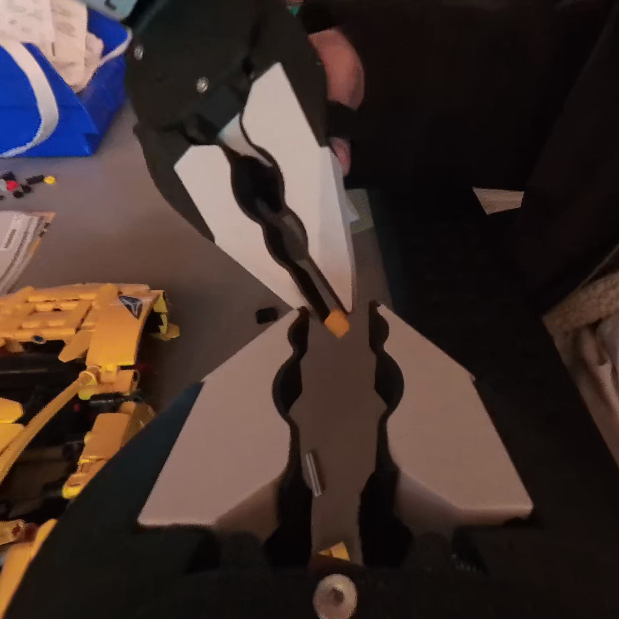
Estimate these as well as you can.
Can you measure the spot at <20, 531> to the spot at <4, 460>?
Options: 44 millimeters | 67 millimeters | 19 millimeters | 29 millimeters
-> 29 millimeters
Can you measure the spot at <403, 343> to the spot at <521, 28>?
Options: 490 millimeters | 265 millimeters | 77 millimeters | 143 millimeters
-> 265 millimeters
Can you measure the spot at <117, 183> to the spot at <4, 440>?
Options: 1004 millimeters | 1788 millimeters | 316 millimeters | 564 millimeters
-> 316 millimeters
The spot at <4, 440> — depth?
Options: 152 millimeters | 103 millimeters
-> 152 millimeters
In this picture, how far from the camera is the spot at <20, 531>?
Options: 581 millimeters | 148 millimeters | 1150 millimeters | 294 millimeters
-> 148 millimeters
